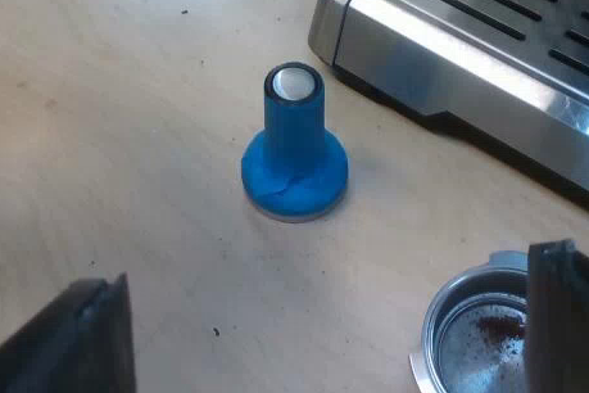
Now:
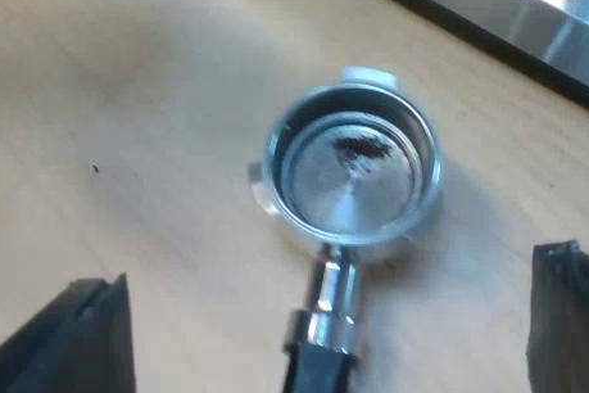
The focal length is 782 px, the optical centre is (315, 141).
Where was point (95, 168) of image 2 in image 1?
[216, 331]
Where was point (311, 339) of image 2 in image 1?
out of view
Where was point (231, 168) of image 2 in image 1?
[351, 329]
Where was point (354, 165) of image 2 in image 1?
[502, 347]
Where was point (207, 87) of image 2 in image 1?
[317, 243]
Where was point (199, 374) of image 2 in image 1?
out of view
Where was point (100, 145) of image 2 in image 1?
[218, 305]
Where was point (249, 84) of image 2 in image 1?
[358, 239]
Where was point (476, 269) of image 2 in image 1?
out of view
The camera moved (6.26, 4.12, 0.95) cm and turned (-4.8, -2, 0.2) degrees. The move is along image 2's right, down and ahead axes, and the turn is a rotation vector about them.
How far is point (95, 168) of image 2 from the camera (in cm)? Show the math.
Same point in image 1: (216, 331)
Lens distortion: small
With the camera's turn undone = (216, 331) rotated by (4.8, 2, -0.2) degrees = (246, 263)
Parallax in x = 246 - 95 = 151 px
Pixels from centre = 246 - 315 = -69 px
Depth = (focal length · move right - pixels from centre · move ahead) / parallax = (782 · 6.26 - (-69) · 0.95) / 151 = (4895.32 - (-65.55)) / 151 = 4960.87 / 151 = 32.9 cm
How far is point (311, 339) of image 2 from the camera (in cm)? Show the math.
Same point in image 1: out of view, so can't triangulate
Depth by eye ≈ 25.6 cm
